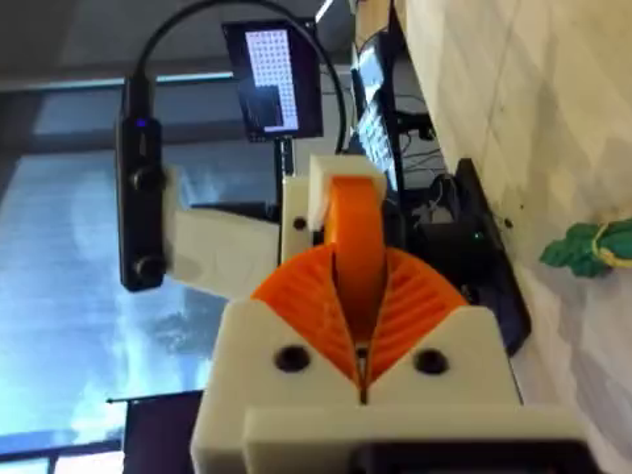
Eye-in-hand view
Does the point at (506, 84) or the point at (92, 91) sit farther from the camera? Answer in a sentence. Of the point at (506, 84) and the point at (92, 91), the one farther from the camera is the point at (92, 91).
If I drew a straight line from the point at (506, 84) to the point at (112, 423), how long would it be, in feet? Answer in a sentence. The point at (112, 423) lies at a distance from the point at (506, 84) of about 8.3 feet.
I want to know how far the point at (53, 117) is from the camera. Measure in feet. Answer in a sentence. In camera coordinates, the point at (53, 117) has a depth of 11.0 feet.
Where along the depth axis is the point at (54, 383), counting from the camera, in feet? Answer in a sentence. Measured from the camera, the point at (54, 383) is 8.2 feet away.
What's the distance between the point at (253, 261) and the point at (54, 383), in feet? Answer in a sentence. The point at (253, 261) and the point at (54, 383) are 8.5 feet apart.
Give me the range from the camera to the point at (112, 423). Measure in feet. Tell me briefly. The depth of the point at (112, 423) is 7.9 feet.
Tell me the distance from the viewpoint to the point at (383, 134). Measure in feet. Tell me briefly. The depth of the point at (383, 134) is 2.7 feet.
Camera-to-point at (253, 261) range, in feet? Answer in a sentence. From the lens, the point at (253, 261) is about 1.1 feet away.
